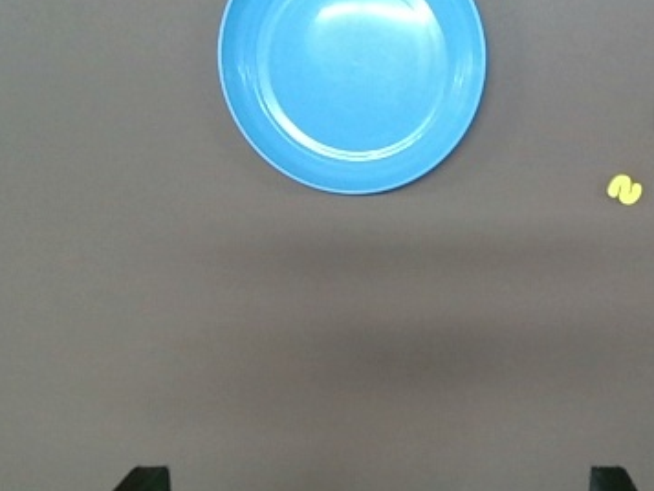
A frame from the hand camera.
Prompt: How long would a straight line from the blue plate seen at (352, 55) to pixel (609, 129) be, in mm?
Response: Close to 204 mm.

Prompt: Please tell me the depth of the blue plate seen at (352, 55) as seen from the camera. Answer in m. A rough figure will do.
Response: Close to 0.53 m.

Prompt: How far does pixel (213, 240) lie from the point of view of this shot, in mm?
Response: The depth is 591 mm.

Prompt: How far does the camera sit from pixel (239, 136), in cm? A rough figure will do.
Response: It's 57 cm away.

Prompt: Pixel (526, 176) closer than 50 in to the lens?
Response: Yes.

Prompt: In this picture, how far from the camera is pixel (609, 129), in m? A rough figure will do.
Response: I'd estimate 0.52 m.

